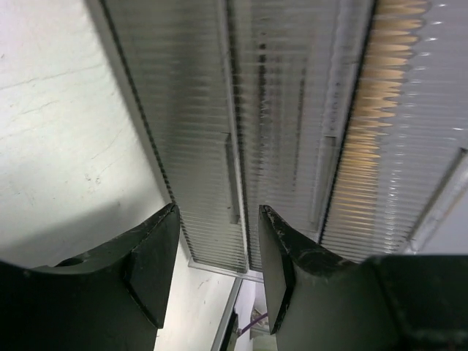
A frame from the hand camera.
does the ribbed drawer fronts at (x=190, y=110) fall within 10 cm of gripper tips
yes

